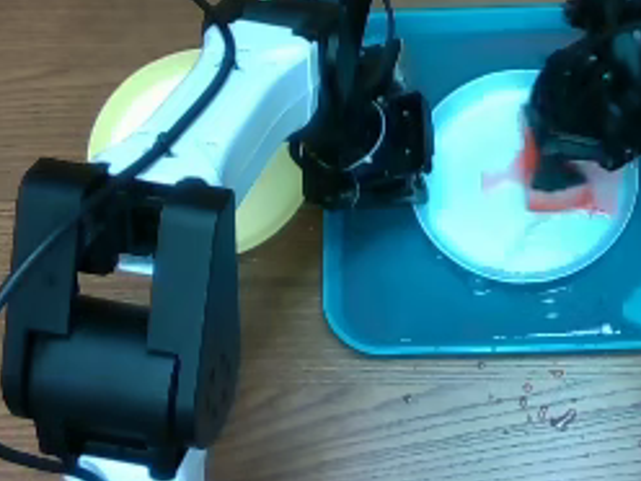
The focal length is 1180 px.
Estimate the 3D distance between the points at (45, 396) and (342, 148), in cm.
32.5
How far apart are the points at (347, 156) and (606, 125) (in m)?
0.19
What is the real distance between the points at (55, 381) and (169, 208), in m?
0.10
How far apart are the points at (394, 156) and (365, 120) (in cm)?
4.5
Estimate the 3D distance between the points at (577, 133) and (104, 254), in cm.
39.0
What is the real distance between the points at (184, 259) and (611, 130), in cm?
41.1
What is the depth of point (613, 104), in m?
0.83
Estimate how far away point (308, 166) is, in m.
0.88
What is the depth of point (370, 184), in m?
0.85
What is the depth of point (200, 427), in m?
0.53
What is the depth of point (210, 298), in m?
0.52
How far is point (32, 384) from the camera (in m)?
0.53
